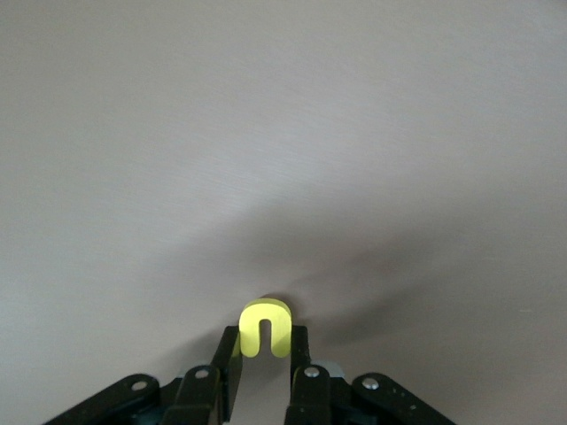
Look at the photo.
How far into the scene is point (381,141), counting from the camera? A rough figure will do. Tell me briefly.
The z-distance from the camera to point (381,141) is 17 cm.
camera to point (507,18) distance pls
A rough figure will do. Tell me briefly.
The camera is separated from point (507,18) by 16 cm.
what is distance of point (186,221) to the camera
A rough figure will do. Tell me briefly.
The image puts point (186,221) at a depth of 17 cm.
